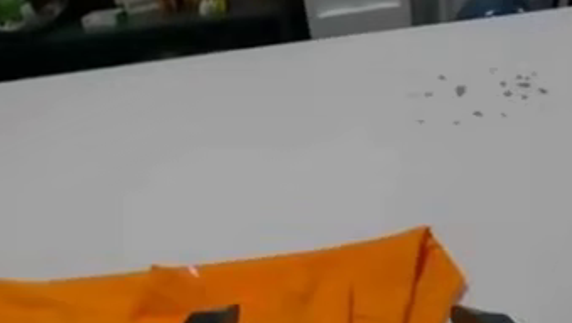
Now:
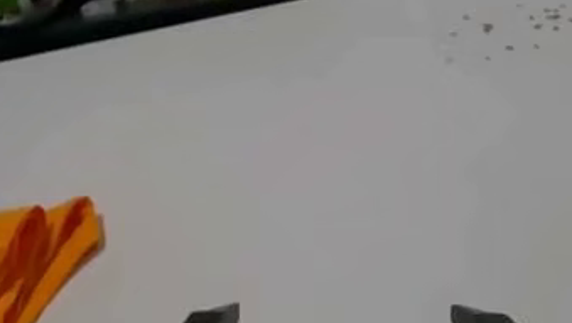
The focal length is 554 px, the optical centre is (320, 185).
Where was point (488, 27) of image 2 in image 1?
[461, 91]
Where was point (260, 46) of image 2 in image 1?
[248, 89]
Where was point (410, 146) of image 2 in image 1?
[379, 206]
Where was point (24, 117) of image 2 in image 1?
[14, 144]
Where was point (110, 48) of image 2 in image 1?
[104, 77]
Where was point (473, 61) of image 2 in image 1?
[447, 123]
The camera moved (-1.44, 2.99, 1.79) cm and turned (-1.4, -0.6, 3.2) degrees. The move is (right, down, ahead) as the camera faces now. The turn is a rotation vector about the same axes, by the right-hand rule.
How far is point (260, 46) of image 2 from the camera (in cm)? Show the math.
Same point in image 1: (248, 89)
Lens distortion: small
Corrected for the turn = (248, 89) rotated by (1.4, 0.6, -3.2) degrees = (248, 79)
Shift in y = 79 − 46 = 33 px
Pixels from centre = 79 − 185 = -106 px
Depth = (focal length × move down − pixels from centre × move ahead) / shift = (554 × 2.99 − (-106) × 1.79) / 33 = (1656.46 − (-189.74)) / 33 = 1846.2 / 33 = 55.9 cm
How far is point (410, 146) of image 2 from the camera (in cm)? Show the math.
Same point in image 1: (379, 206)
Lens distortion: small
Corrected for the turn = (379, 206) rotated by (1.4, 0.6, -3.2) degrees = (386, 189)
Shift in y = 189 − 146 = 43 px
Pixels from centre = 189 − 185 = 4 px
Depth = (focal length × move down − pixels from centre × move ahead) / shift = (554 × 2.99 − 4 × 1.79) / 43 = (1656.46 − 7.16) / 43 = 1649.3 / 43 = 38.4 cm
